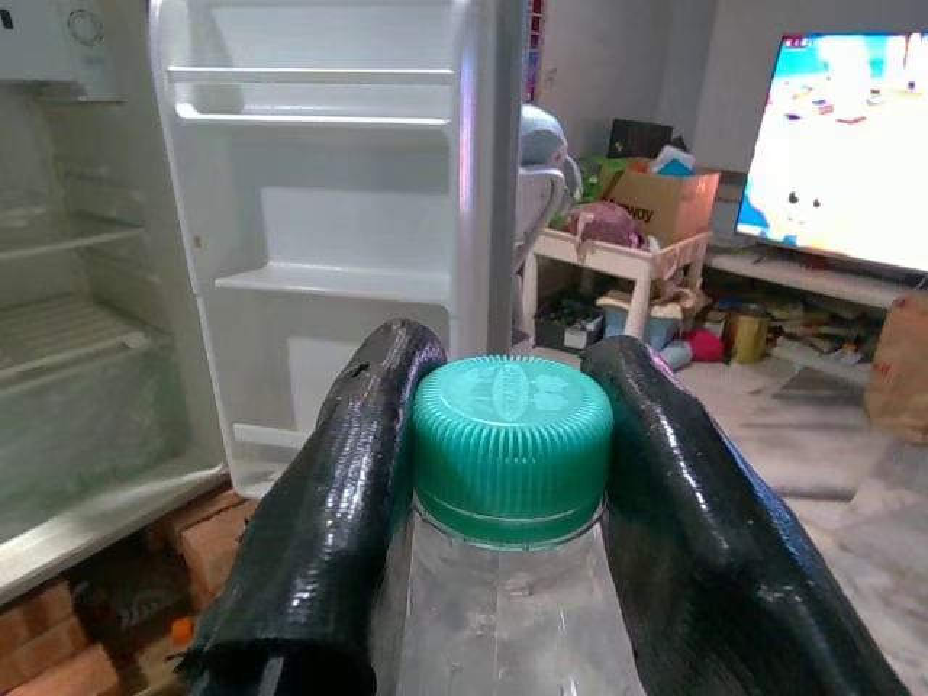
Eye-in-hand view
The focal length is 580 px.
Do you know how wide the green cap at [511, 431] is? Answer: approx. 3 cm
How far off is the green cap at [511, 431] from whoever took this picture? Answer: approx. 7 cm
